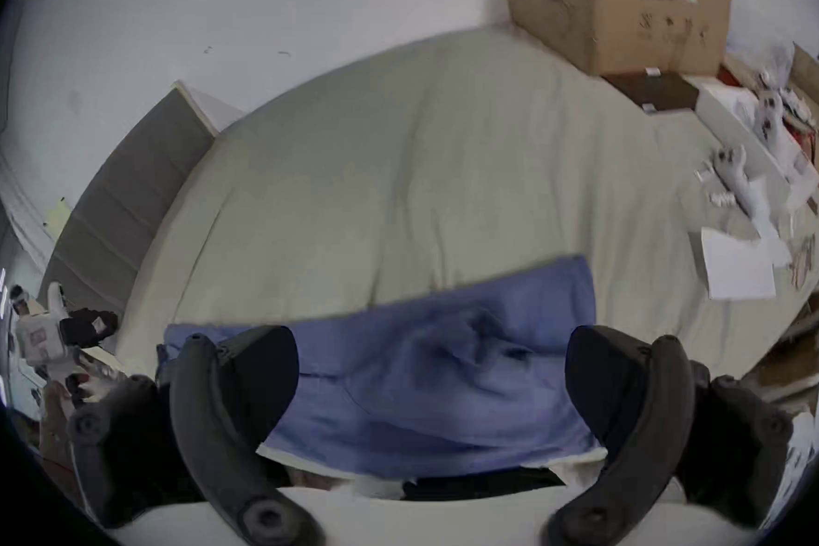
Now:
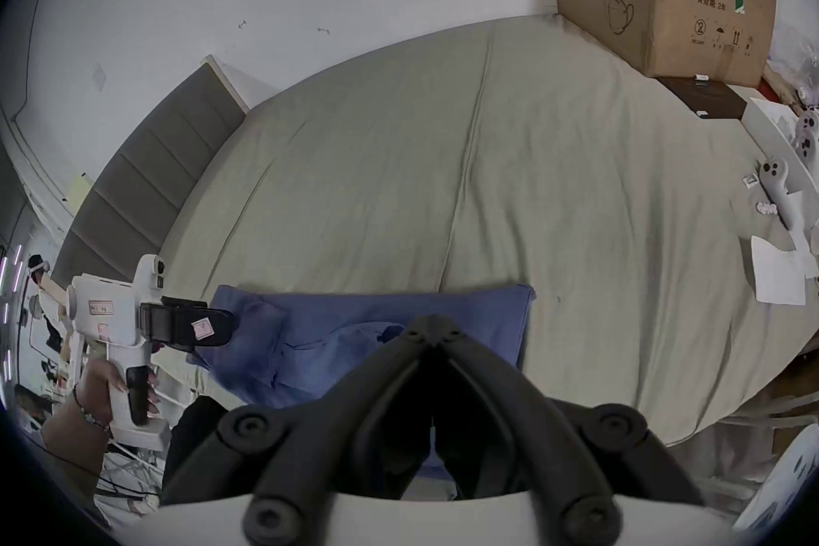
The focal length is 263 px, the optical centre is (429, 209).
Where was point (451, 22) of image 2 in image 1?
[406, 37]
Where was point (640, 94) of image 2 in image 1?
[583, 94]
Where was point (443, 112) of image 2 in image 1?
[385, 130]
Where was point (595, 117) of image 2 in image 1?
[532, 123]
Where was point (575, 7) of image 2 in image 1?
[524, 13]
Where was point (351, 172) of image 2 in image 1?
[300, 193]
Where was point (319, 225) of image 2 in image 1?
[271, 246]
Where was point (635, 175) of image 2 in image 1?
[568, 178]
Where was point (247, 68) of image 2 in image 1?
[214, 92]
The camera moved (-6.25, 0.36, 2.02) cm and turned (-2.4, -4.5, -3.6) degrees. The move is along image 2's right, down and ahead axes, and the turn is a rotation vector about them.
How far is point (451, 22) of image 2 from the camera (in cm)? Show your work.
In image 1: (406, 37)
Lens distortion: too large to triangulate
Depth by eye ≈ 84.8 cm
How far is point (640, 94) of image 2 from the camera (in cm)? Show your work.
In image 1: (583, 94)
Lens distortion: too large to triangulate
Depth by eye ≈ 37.2 cm
